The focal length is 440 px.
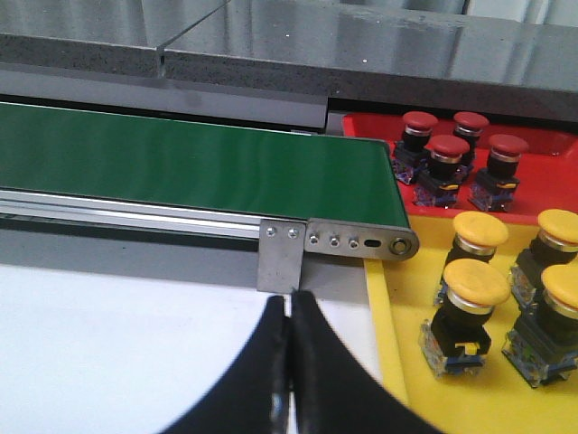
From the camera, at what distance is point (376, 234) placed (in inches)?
12.44

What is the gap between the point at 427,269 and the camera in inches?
15.26

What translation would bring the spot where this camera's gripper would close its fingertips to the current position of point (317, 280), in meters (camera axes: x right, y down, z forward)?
(0.023, 0.029, 0.250)

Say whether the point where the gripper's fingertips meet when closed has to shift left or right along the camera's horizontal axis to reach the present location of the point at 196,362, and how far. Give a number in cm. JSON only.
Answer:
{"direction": "left", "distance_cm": 6.1}

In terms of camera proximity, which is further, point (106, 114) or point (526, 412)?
point (106, 114)

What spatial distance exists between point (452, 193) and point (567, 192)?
19.1cm

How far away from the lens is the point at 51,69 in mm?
609

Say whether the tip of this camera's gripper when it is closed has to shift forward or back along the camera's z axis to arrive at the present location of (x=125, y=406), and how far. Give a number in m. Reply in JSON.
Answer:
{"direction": "forward", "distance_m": 0.145}

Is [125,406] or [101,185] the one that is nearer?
[125,406]

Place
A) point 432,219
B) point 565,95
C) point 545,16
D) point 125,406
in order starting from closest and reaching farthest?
point 125,406, point 432,219, point 565,95, point 545,16

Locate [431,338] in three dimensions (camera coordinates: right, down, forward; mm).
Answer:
(96, 87, 297)

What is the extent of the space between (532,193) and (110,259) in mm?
466

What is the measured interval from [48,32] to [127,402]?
0.521m

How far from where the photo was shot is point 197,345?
0.302 metres

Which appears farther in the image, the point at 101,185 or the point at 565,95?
the point at 565,95

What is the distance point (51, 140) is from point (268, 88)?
0.297 meters

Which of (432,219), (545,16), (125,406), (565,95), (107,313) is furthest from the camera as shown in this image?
(545,16)

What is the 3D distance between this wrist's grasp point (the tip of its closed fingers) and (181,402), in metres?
0.183

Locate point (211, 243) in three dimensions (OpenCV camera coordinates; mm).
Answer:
(-66, 33, 399)

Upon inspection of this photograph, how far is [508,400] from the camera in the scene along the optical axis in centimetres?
28.3

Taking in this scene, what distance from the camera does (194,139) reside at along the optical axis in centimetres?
41.3

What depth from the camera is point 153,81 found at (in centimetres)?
61.2

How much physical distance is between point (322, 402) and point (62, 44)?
63.5cm

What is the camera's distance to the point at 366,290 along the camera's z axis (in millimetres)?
362

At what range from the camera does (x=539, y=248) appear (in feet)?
1.114

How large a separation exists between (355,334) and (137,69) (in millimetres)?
456

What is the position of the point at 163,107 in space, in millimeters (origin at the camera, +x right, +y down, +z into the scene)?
(-174, -142, 636)
